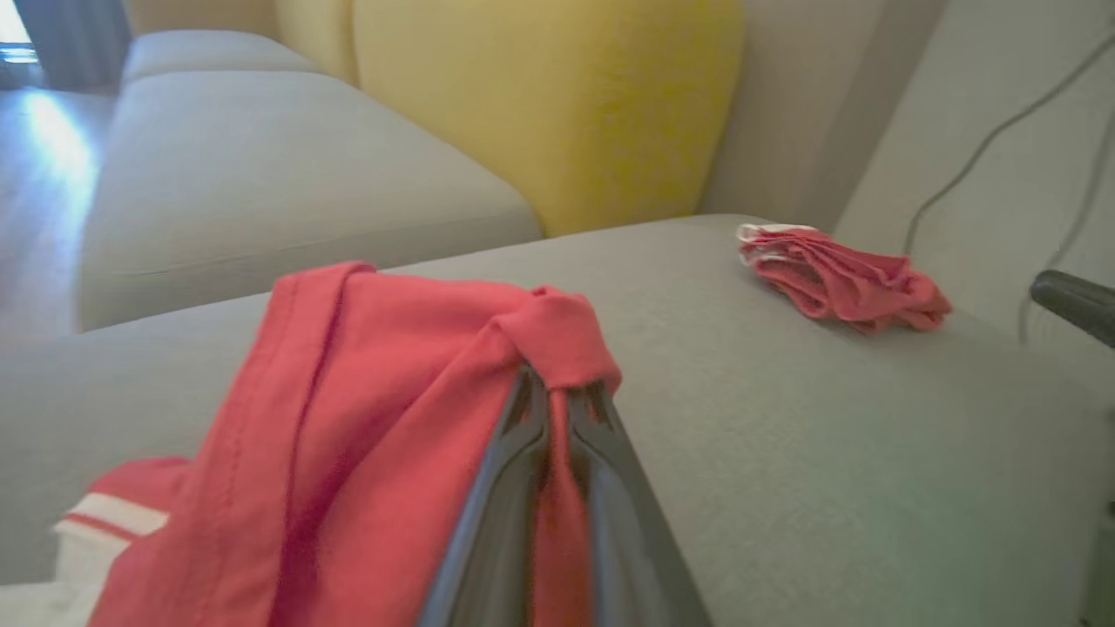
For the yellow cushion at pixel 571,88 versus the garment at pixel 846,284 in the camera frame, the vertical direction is up.
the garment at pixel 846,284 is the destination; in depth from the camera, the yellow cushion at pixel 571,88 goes closer
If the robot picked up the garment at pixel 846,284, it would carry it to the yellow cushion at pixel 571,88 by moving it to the left in the frame.
